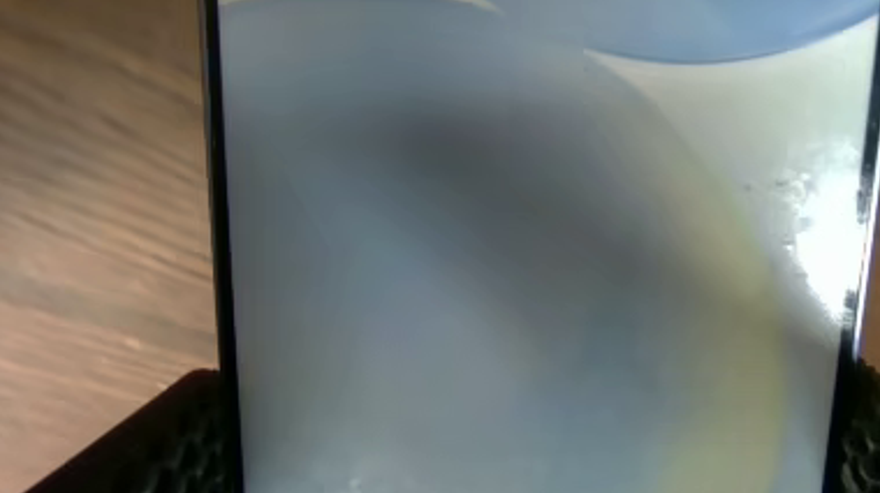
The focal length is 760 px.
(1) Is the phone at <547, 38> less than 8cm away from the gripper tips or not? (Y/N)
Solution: Y
